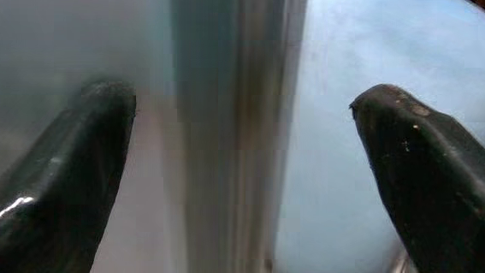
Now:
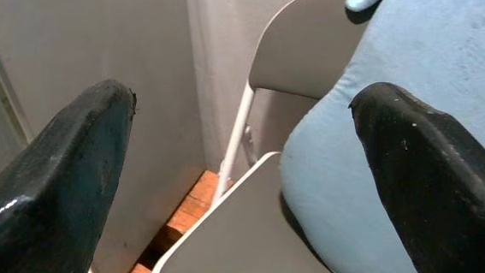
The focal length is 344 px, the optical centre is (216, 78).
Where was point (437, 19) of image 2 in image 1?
[325, 36]
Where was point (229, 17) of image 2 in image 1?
hidden
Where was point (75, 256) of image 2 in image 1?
on the gripper
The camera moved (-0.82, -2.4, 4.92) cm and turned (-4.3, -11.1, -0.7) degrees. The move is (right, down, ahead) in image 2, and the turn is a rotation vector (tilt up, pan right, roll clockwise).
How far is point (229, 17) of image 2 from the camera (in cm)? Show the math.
In image 1: hidden, so can't triangulate
Depth by eye: about 77.1 cm
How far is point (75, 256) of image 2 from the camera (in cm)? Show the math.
In image 1: it moves with the camera, so can't triangulate
Depth by eye: about 6.6 cm
